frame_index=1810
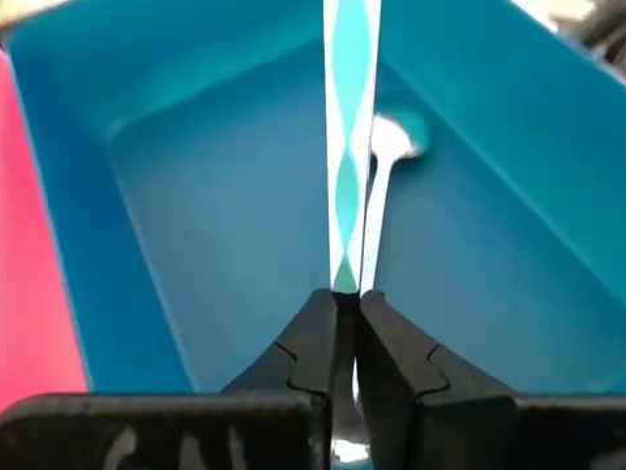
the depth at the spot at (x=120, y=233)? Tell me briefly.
Looks like 18.8 centimetres.
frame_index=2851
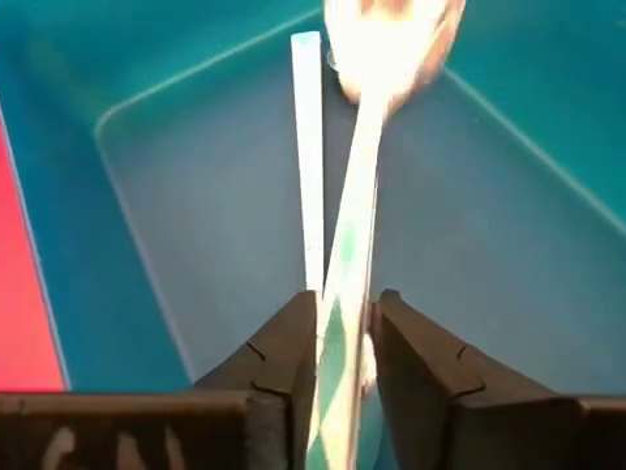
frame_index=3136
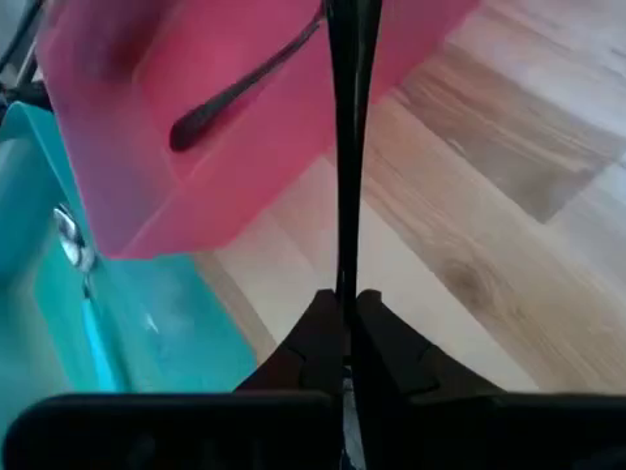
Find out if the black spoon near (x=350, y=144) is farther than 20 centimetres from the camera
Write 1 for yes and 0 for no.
0
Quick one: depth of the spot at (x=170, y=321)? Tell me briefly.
Around 27.2 centimetres.
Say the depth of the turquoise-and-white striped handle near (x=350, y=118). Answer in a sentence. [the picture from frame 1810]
I'd estimate 9.2 centimetres.
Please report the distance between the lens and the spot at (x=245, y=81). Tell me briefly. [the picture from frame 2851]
About 21.6 centimetres from the camera.
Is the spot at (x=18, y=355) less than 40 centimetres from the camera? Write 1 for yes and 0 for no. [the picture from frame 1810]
1
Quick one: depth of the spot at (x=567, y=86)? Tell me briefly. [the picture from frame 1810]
Maybe 15.4 centimetres.
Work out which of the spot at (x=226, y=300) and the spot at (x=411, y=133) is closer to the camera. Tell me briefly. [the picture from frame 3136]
The spot at (x=411, y=133), by the look of it.
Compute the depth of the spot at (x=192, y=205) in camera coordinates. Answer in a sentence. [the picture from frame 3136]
That's 20.1 centimetres.
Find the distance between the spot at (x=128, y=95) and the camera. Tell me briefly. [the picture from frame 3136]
30.8 centimetres from the camera.
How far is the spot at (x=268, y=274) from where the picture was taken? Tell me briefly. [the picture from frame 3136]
About 23.0 centimetres.
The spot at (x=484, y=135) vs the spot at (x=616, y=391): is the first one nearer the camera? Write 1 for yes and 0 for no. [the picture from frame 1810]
0
